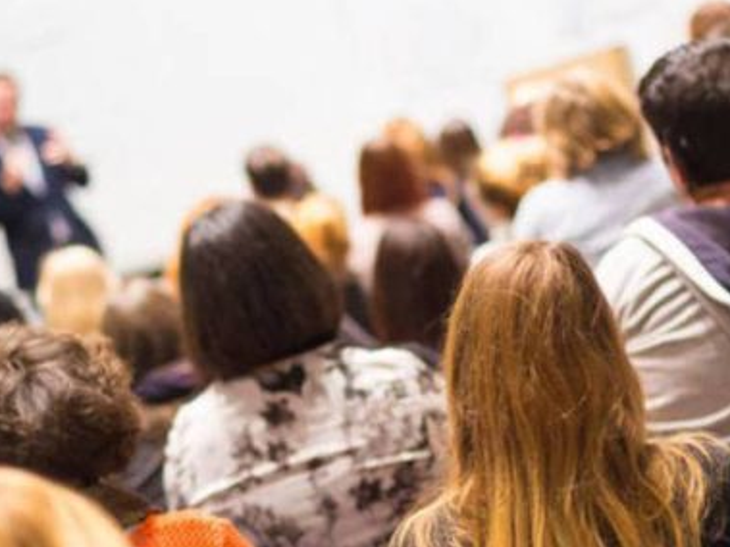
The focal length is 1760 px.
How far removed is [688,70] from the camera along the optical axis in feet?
10.6

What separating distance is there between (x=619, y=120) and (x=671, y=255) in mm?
1264

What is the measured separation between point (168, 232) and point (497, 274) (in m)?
6.72

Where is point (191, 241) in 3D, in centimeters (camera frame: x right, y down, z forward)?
(-31, -6, 311)

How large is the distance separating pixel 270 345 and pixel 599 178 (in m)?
1.53

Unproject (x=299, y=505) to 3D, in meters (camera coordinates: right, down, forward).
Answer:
(-0.11, 0.40, 3.02)

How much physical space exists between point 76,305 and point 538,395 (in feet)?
9.46

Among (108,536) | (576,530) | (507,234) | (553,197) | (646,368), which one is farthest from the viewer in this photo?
(507,234)

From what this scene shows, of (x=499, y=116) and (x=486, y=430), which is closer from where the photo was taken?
(x=486, y=430)

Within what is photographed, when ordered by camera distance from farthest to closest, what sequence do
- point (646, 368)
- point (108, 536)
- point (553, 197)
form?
point (553, 197), point (646, 368), point (108, 536)

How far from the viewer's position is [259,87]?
878cm

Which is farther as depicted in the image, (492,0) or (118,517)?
(492,0)

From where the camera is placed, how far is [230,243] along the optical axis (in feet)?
10.1

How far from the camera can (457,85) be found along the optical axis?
322 inches

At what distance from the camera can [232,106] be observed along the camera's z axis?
8.77 metres

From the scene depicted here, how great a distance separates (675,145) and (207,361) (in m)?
0.94

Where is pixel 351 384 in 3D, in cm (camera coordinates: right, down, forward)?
(-2, 19, 305)

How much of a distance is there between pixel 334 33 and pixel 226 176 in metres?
0.89

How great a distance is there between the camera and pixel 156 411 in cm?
375

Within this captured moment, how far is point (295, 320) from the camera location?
122 inches

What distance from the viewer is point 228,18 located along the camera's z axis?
343 inches

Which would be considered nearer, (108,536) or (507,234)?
(108,536)

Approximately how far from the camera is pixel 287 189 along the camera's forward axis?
587cm
